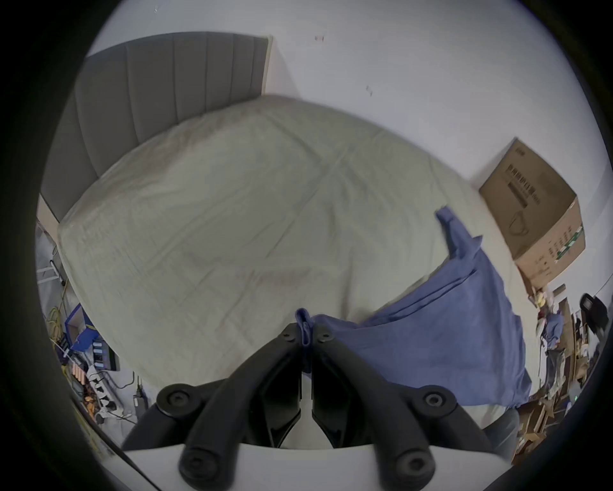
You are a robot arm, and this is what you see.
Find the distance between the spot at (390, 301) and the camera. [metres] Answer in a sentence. Looking through the camera, the spot at (390, 301) is about 0.227 meters away.
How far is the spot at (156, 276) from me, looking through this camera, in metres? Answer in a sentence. From the viewpoint of this photo, the spot at (156, 276) is 0.175 meters away.
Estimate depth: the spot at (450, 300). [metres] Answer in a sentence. The distance between the lens and the spot at (450, 300) is 0.241 meters.
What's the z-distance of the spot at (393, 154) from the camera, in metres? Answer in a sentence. The spot at (393, 154) lies at roughly 0.548 meters from the camera.
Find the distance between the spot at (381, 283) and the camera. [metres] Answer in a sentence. Looking through the camera, the spot at (381, 283) is about 0.240 meters away.
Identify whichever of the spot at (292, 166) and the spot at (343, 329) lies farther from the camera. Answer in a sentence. Comparing how far the spot at (292, 166) and the spot at (343, 329) are from the camera, the farther is the spot at (292, 166).
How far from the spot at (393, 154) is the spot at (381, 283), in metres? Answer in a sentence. Between the spot at (381, 283) and the spot at (393, 154), the distance is 0.531 meters.
